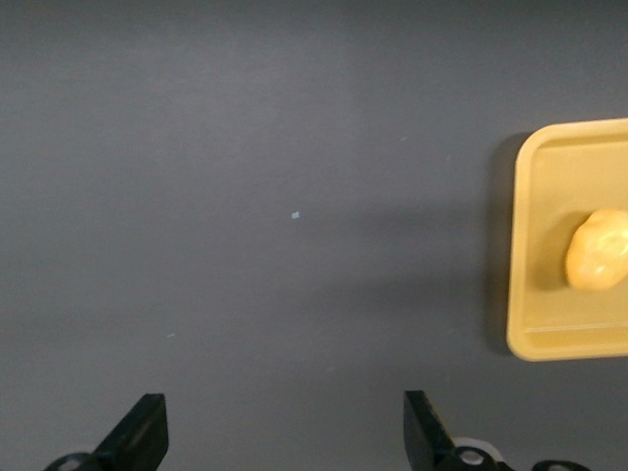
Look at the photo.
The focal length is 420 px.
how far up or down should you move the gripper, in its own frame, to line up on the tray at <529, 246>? The up/down offset of the tray at <529, 246> from the tool axis, in the gripper frame, is 0.052 m up.
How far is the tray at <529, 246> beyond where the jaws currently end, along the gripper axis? Along the tool axis, the tray at <529, 246> sits beyond the tool tip by 0.318 m.
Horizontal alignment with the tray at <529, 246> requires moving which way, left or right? Compared with the jaws, the tray at <529, 246> is off to the right.
